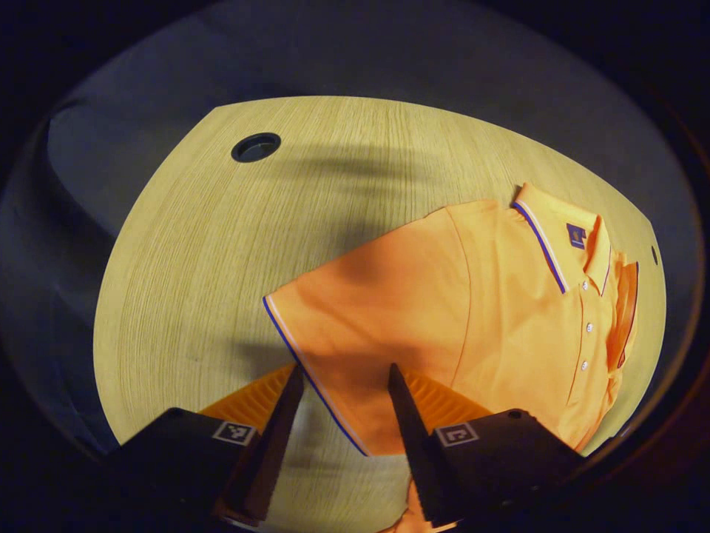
Which lies at the greater depth: the point at (288, 118) or the point at (532, 362)?
Answer:
point at (288, 118)
What's the distance to the wooden table near (205, 245) from the camera position? (Unit: mm)
Answer:
167
Is the point at (314, 187) nearer the camera than the orange polo shirt near (507, 311), or is it the reverse?
Answer:
orange polo shirt near (507, 311)
Out of the point at (430, 230) and the point at (204, 121), which one is the farther away?
Answer:
point at (204, 121)
Nearer to camera: the point at (501, 356), or the point at (265, 387)?
Answer:
point at (265, 387)
